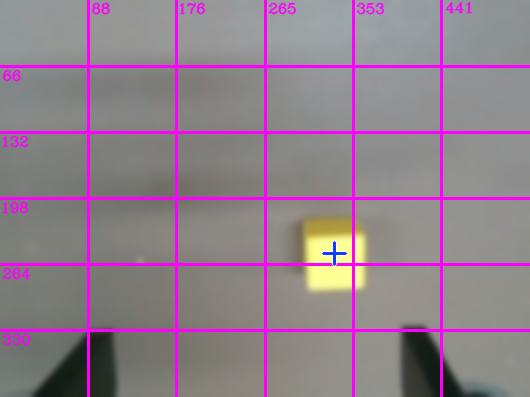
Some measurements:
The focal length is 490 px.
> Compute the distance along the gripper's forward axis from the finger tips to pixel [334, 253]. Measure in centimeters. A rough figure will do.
25
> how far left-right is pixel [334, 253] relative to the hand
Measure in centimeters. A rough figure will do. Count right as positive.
+5
